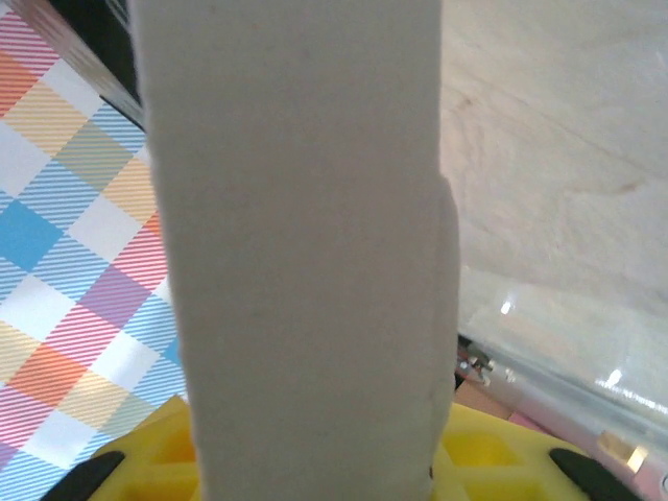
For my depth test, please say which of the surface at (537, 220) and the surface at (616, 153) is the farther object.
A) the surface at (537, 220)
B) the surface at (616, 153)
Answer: A
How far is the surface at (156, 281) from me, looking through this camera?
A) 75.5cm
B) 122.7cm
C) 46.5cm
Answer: A
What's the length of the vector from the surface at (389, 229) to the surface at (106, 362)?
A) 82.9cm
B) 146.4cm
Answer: A
